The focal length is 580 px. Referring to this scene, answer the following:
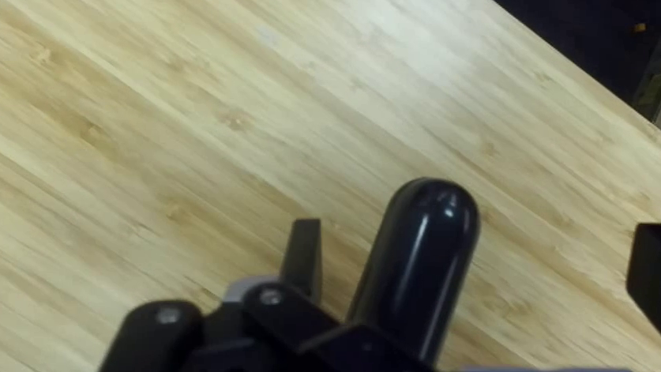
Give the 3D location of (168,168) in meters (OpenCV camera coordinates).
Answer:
(-0.070, -0.008, 0.258)

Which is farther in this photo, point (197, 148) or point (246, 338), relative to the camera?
point (197, 148)

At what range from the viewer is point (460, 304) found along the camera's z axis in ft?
0.900

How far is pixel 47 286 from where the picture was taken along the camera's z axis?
24.6 cm

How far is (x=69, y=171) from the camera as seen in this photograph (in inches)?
9.90

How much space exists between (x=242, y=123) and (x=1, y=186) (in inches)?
3.92

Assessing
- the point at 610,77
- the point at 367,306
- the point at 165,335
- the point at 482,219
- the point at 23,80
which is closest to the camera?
the point at 165,335

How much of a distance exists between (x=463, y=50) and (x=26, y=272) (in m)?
0.220

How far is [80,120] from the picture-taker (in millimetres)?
254

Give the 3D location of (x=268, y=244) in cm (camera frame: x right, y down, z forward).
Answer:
(-2.7, 2.6, 26.2)

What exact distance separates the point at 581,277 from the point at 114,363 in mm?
249

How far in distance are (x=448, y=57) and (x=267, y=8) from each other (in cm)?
9.2

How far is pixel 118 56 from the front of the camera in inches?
10.21

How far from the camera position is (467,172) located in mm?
281

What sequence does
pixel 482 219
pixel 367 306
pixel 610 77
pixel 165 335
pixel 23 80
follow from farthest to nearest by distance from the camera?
pixel 610 77, pixel 482 219, pixel 23 80, pixel 367 306, pixel 165 335

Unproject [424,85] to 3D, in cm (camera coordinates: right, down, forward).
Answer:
(4.6, -4.9, 28.1)

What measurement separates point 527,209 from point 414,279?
0.137 metres

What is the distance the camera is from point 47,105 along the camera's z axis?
25.3cm

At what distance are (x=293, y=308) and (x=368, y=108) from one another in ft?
0.576

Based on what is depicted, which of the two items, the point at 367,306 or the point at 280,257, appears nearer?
the point at 367,306

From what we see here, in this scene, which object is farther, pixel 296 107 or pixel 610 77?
pixel 610 77

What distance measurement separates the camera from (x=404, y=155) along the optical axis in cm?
27.7

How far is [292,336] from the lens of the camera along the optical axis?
0.103 metres
